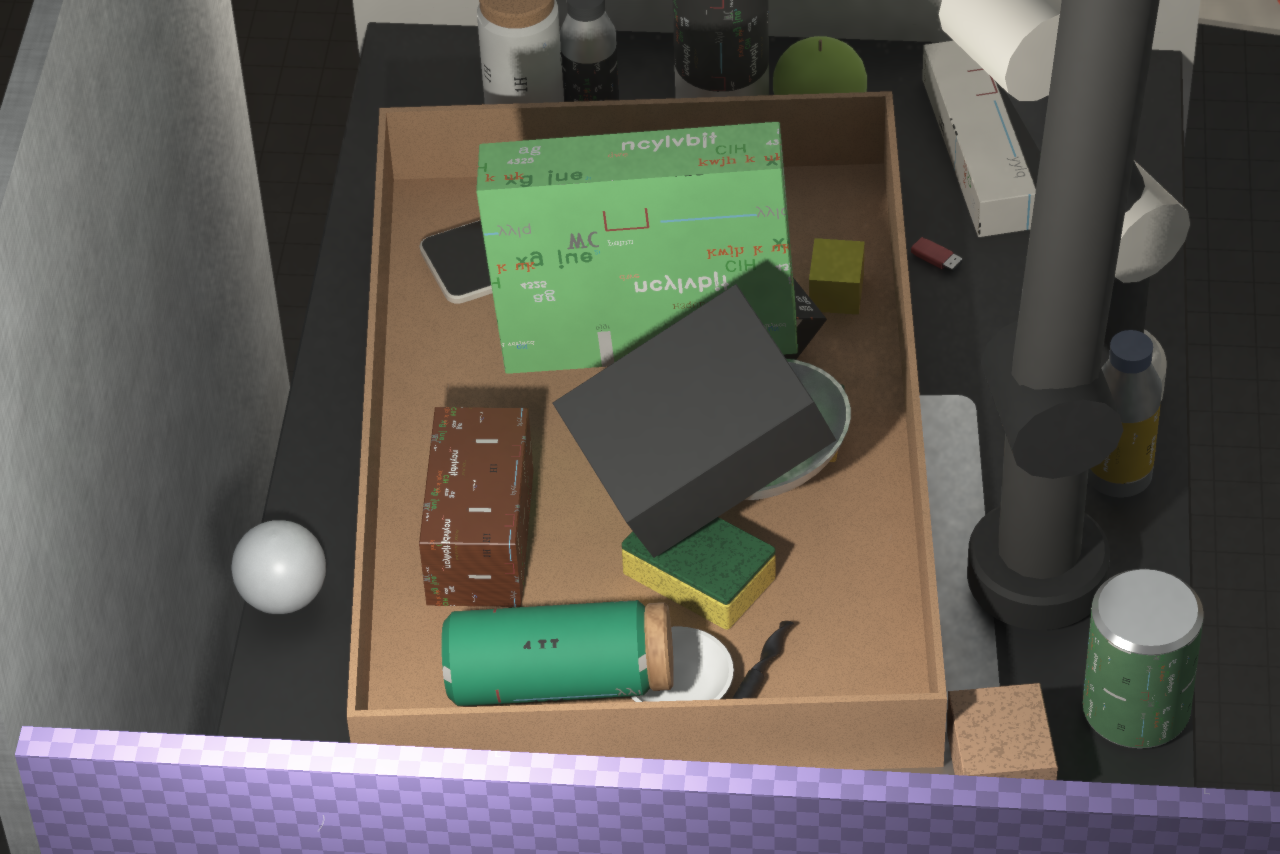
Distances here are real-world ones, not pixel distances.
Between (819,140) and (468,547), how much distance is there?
51.8 cm

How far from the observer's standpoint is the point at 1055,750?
2.424 metres

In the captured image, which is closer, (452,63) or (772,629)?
(772,629)

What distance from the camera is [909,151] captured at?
2.830m

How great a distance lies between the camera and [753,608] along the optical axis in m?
2.512

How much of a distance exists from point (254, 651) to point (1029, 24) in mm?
707

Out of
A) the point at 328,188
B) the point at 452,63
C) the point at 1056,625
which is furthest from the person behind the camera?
the point at 328,188

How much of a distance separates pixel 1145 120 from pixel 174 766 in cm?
119.3

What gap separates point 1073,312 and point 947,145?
0.561 meters

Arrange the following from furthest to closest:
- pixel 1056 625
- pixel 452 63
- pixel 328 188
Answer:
pixel 328 188 → pixel 452 63 → pixel 1056 625

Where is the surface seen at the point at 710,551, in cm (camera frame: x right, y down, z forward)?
(5.0, 8.8, 250.4)

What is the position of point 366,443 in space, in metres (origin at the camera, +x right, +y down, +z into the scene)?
(-0.195, 0.012, 2.533)

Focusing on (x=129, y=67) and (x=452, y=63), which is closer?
(x=129, y=67)

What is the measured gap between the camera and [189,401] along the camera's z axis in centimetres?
288.7

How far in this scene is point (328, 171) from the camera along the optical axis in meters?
4.194

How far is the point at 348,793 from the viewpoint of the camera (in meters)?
1.955

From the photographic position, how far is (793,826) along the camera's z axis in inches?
76.41

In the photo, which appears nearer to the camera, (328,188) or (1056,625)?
(1056,625)

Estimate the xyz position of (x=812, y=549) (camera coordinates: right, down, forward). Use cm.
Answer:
(12.4, 8.8, 254.7)

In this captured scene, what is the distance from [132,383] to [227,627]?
1.491 ft

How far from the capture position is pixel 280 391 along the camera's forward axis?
3283mm

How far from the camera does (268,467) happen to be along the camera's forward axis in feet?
10.632

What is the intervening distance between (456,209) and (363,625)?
466 mm
